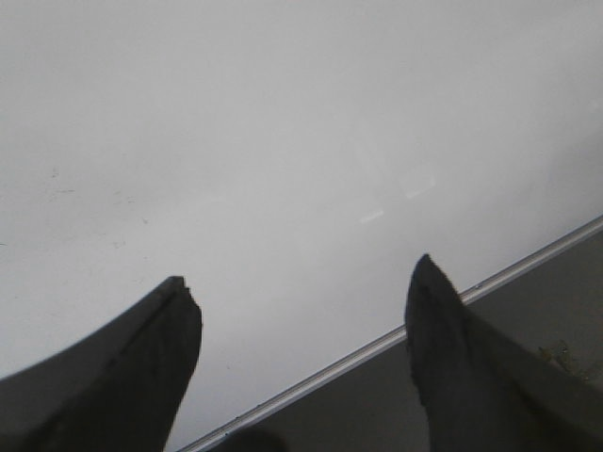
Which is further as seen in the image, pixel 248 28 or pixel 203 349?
pixel 203 349

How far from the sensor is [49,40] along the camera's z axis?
276mm

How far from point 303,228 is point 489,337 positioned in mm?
297

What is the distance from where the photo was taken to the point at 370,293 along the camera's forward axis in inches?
16.85

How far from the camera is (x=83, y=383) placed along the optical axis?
0.070 meters

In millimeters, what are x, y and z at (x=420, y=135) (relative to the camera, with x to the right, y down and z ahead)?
(96, -57, 376)

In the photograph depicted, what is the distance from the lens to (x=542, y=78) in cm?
38.7

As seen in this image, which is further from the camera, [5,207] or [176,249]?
[176,249]

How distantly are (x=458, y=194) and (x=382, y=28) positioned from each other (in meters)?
0.162

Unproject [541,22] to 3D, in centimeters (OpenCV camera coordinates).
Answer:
(18.8, -14.4, 36.6)

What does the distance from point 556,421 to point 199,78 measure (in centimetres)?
29.1

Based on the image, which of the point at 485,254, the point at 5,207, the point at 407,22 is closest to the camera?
the point at 5,207

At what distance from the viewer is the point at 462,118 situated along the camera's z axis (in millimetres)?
380

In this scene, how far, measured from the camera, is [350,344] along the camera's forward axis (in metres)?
0.447

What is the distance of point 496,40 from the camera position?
361mm

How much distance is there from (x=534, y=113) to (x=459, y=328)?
367 mm

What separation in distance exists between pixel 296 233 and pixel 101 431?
1.014 ft

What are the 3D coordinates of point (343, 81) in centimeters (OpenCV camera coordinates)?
(3.0, -9.1, 34.0)

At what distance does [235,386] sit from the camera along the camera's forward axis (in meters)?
0.426

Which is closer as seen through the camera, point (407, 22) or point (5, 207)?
point (5, 207)

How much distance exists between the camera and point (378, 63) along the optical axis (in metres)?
0.342

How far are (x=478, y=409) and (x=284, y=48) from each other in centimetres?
28.1

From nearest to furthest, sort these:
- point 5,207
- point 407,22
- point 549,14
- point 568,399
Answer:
point 568,399 → point 5,207 → point 407,22 → point 549,14
